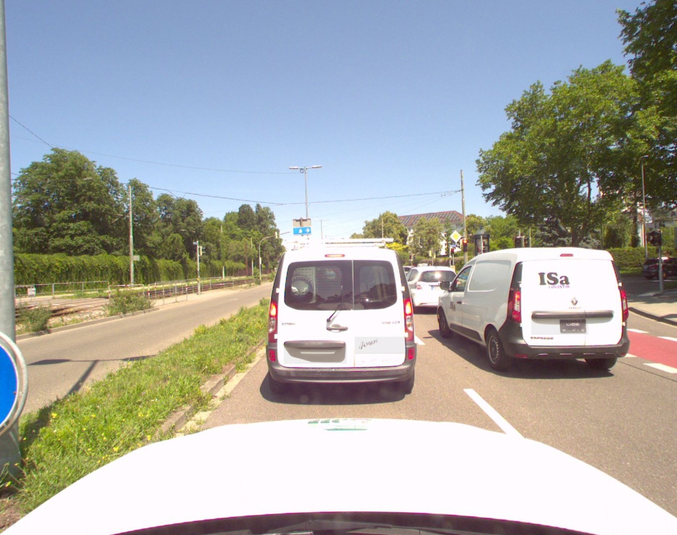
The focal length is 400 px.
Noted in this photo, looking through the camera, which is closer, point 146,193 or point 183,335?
point 183,335

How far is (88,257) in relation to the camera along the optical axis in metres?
35.5

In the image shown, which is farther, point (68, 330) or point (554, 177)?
point (554, 177)

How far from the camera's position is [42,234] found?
4300 cm

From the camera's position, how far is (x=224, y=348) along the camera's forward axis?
262 inches

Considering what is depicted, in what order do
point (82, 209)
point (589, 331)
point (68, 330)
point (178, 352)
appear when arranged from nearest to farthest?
point (589, 331)
point (178, 352)
point (68, 330)
point (82, 209)

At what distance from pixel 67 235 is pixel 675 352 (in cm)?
4724

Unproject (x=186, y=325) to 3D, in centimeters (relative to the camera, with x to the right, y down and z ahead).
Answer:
(-431, 163, 1139)

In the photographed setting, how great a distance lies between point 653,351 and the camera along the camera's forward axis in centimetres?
700

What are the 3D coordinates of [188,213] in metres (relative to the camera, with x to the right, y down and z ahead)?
(-25.57, -9.07, 68.29)

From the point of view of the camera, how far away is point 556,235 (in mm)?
56757

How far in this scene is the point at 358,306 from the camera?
4.50 meters

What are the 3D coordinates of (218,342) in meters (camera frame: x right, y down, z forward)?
(-2.12, 1.31, 7.10)

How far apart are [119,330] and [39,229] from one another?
41434mm

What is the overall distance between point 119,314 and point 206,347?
9.62 metres

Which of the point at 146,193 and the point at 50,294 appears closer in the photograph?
the point at 50,294

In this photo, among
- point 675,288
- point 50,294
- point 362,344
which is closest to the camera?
point 362,344

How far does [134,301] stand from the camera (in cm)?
1586

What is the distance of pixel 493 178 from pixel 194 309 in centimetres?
3333

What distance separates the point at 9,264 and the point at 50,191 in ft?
63.6

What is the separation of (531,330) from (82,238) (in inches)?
1759

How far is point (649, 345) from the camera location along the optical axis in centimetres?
752

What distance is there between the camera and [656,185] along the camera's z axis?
3665cm
